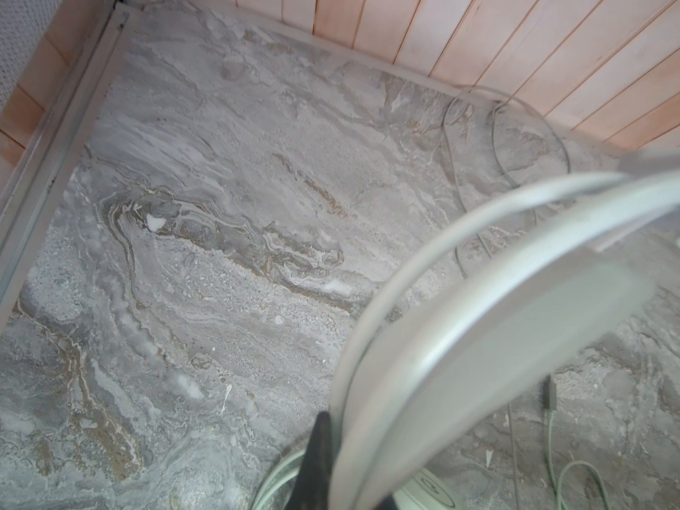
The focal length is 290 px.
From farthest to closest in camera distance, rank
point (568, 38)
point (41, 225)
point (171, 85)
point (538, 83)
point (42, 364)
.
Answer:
1. point (538, 83)
2. point (568, 38)
3. point (171, 85)
4. point (41, 225)
5. point (42, 364)

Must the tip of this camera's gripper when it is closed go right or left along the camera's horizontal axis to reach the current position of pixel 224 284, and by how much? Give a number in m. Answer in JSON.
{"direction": "left", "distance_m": 0.135}

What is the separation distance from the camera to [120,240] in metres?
0.323

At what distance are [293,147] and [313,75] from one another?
4.52 inches

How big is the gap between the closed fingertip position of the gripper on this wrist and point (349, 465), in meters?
0.041

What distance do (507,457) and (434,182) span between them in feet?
1.161

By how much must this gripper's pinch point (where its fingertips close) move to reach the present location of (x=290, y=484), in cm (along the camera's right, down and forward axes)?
(-5.3, 17.9, 21.0)

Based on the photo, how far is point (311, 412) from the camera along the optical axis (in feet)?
1.060

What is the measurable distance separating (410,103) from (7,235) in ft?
1.753

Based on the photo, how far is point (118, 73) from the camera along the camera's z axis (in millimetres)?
366

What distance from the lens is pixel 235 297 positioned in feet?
1.097

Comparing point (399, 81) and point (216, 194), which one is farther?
point (399, 81)

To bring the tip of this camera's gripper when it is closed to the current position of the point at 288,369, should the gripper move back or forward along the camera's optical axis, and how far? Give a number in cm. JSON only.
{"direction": "forward", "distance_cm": 23.6}

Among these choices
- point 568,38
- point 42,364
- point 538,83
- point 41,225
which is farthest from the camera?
point 538,83

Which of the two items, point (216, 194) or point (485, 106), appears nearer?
point (216, 194)

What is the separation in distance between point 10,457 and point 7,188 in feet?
0.931

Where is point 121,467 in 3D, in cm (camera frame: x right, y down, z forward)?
(-21.8, 19.8, 27.8)

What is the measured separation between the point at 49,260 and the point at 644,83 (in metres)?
0.824

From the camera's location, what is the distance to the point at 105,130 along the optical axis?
1.140ft

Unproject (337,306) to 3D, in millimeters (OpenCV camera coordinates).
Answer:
(-4, 60, 356)

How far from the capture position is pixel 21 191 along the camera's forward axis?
0.340 m

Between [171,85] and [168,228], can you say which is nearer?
[168,228]

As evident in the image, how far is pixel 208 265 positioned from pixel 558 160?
56.5 cm

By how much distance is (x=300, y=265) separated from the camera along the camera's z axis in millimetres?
358

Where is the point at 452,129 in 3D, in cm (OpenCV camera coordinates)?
(17.5, -18.3, 45.3)

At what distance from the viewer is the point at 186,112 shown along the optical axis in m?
0.372

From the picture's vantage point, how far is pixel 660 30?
0.382m
